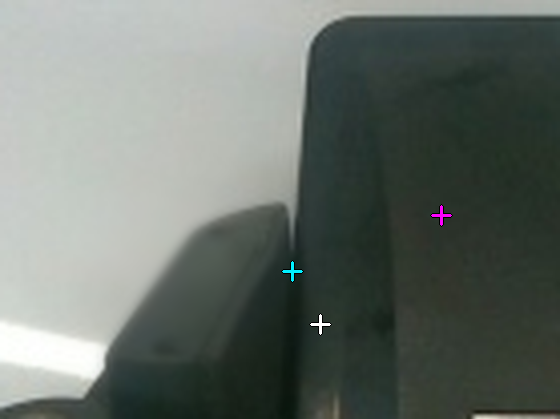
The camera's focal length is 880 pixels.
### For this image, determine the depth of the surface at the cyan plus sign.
~0.093 m

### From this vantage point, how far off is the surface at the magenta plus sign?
~0.088 m

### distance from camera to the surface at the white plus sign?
~0.086 m

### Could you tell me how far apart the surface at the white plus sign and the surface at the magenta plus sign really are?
~0.017 m

